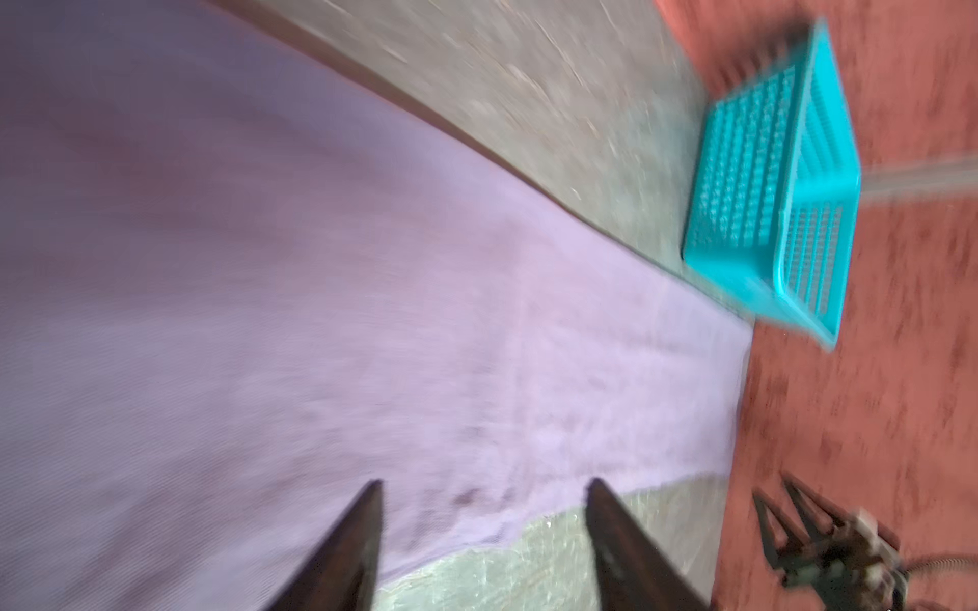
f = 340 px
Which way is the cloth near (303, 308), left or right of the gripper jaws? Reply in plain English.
The cloth? left.
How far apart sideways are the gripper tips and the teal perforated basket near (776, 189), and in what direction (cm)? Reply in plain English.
Maybe 28.0 centimetres right.
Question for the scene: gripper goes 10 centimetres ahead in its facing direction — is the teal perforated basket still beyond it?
Yes.
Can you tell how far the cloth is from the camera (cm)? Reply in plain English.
About 17.2 centimetres from the camera.
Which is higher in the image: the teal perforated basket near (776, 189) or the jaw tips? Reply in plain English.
In the image, the teal perforated basket near (776, 189) appears higher than the jaw tips.
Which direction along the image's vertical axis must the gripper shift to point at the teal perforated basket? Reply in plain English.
Direction: up.
